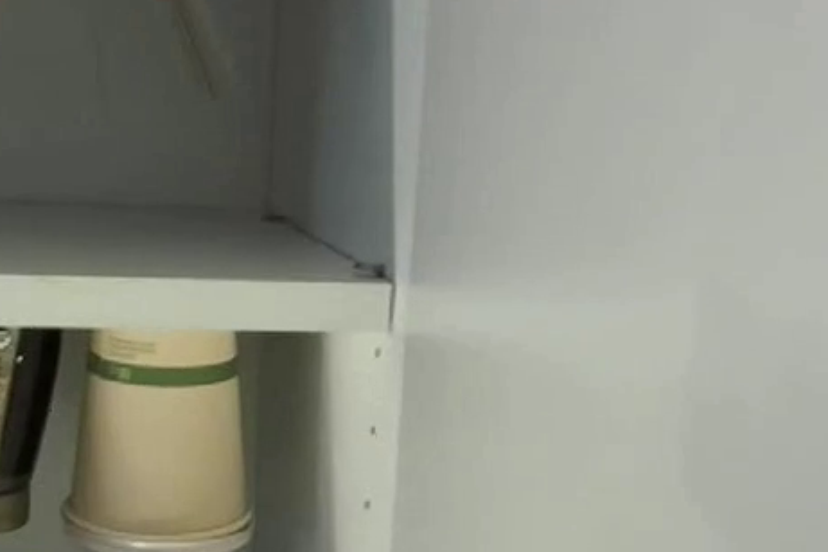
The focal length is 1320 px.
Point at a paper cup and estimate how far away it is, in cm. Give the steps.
Position in the image: (162, 446)
Edges: (77, 446), (244, 449)
Apparent size = √((244 - 77)² + (449 - 446)²) = 167 px
Actual size ≈ 7.5 cm
Distance from the camera = focal length · actual size / apparent size = 1320 · 7.5 / 167 = 59.3 cm
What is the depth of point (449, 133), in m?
0.43
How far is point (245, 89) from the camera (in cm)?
71.7
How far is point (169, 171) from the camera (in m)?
0.72
